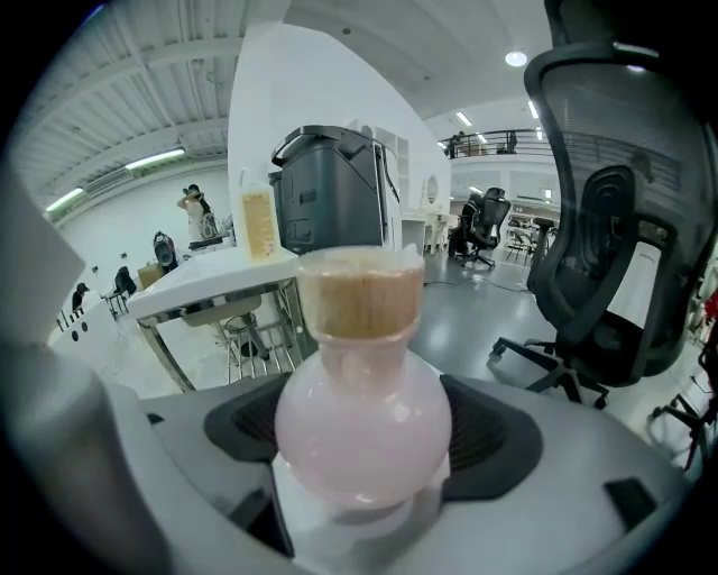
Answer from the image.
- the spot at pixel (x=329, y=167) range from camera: 0.64 meters.
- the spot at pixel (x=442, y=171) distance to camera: 3.06 meters.
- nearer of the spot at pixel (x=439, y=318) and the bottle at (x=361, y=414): The bottle at (x=361, y=414).
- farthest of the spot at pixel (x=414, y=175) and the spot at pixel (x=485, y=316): The spot at pixel (x=414, y=175).
